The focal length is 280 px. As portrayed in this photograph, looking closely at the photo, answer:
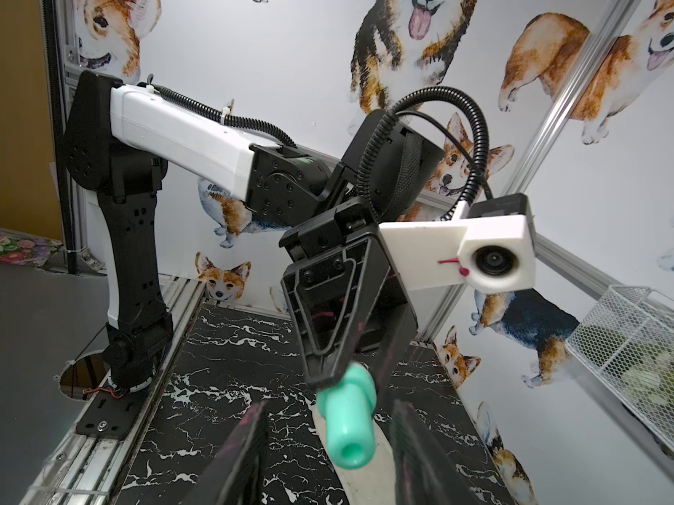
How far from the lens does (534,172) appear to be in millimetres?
735

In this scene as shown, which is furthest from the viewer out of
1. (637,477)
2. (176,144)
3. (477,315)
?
(477,315)

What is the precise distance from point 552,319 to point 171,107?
2.494 feet

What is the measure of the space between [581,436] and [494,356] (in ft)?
0.728

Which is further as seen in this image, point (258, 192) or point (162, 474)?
point (162, 474)

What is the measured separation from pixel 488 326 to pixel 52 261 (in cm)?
111.6

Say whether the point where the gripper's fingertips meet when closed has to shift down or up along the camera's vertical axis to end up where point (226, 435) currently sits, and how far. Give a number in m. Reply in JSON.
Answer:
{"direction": "down", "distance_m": 0.247}

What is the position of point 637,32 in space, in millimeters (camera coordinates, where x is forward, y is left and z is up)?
(591, -610, 416)

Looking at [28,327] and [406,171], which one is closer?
[406,171]

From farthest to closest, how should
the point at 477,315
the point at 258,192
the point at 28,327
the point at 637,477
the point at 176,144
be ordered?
the point at 477,315 → the point at 28,327 → the point at 637,477 → the point at 176,144 → the point at 258,192

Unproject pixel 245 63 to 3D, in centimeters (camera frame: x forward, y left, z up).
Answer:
(59.1, 19.2, 36.7)

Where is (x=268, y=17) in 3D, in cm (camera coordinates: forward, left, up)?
(56.3, 13.7, 43.4)

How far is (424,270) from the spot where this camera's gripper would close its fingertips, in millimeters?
109

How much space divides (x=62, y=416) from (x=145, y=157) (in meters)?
0.401

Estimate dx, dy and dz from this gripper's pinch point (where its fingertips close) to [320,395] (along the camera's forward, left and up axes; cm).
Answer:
(2.7, 0.6, -0.6)

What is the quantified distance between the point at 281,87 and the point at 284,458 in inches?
26.88

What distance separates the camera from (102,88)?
11.26 inches

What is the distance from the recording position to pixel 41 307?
0.562 metres

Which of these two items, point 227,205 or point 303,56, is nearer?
point 303,56

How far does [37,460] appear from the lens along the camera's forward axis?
373 mm

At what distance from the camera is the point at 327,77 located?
0.617 m

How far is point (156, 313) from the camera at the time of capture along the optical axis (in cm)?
46.0

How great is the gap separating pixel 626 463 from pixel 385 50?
2.671ft

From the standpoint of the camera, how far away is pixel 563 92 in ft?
2.214

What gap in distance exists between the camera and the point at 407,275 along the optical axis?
184 millimetres

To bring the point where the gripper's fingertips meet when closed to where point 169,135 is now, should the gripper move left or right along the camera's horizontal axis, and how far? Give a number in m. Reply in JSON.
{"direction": "left", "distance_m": 0.170}

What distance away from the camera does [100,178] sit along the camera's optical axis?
0.321 meters
